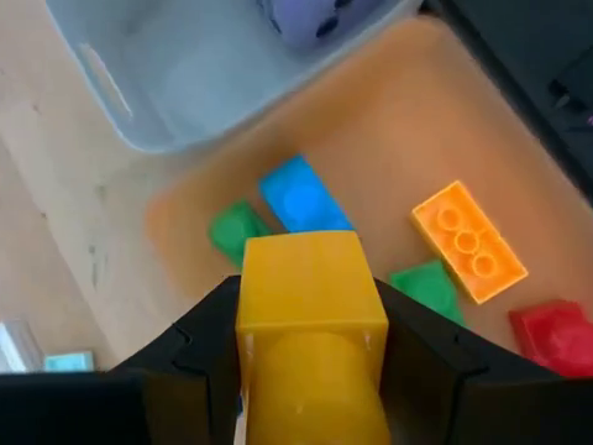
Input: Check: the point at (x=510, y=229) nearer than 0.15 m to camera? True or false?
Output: false
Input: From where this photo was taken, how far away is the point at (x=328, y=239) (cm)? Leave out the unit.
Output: 11
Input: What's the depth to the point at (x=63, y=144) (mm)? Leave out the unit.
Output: 288
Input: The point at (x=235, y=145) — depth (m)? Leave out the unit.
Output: 0.21
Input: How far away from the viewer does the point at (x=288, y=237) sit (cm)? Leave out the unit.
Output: 11
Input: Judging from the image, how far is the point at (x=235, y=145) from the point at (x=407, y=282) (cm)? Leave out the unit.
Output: 12
